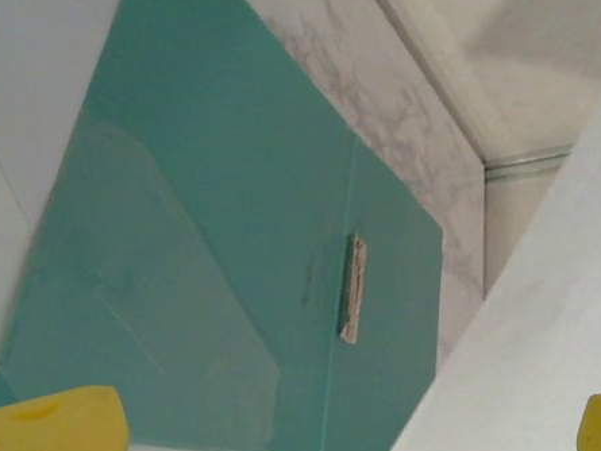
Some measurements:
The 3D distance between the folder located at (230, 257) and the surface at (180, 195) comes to 5.5 cm.
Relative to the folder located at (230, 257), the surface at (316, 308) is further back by 7.3 cm.
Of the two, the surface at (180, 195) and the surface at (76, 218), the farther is the surface at (180, 195).
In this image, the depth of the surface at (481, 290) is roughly 80.1 cm.
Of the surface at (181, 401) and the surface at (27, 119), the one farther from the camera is the surface at (181, 401).
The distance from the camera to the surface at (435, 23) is 65.9 cm.
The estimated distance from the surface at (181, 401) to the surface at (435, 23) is 55.1 cm.
